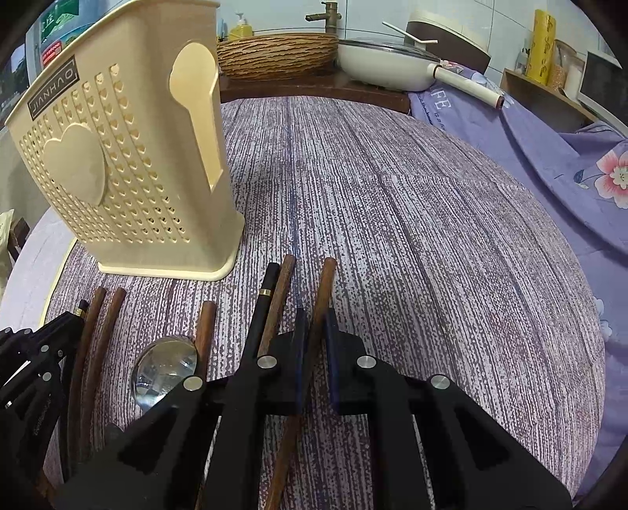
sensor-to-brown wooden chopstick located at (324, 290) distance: 13.9 cm.
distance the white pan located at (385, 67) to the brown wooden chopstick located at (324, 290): 55.5 cm.
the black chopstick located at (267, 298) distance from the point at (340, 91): 54.1 cm.
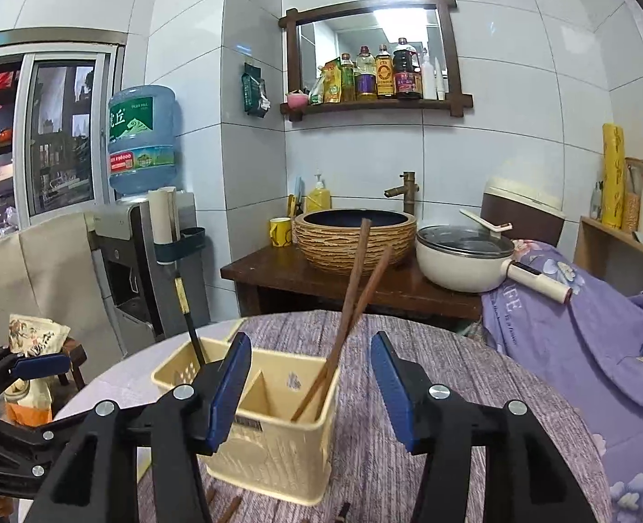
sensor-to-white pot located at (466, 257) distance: 58.8 cm.
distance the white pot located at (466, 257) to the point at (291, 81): 100.0 cm.
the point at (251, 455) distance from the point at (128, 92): 102.8 cm.
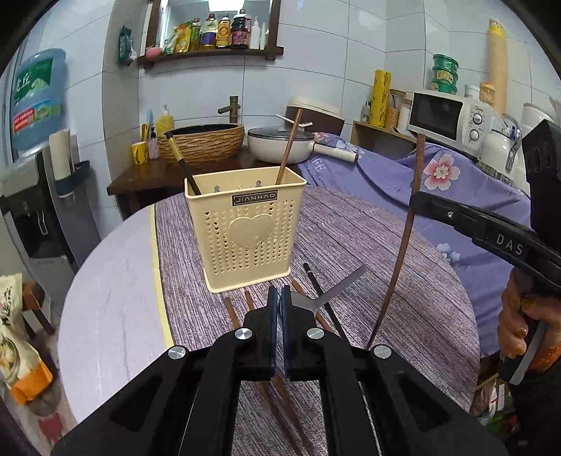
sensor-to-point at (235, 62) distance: 84.5 cm.
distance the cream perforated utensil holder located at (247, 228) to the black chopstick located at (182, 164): 11.7 cm.
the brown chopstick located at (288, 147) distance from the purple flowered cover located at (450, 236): 62.7 cm.
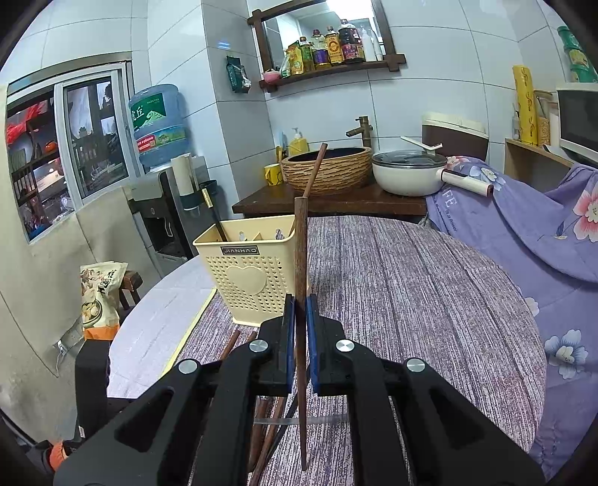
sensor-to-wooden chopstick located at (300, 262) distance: 12.3 cm.
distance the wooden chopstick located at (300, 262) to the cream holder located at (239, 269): 18.0 cm.
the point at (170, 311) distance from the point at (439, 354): 46.9 cm.
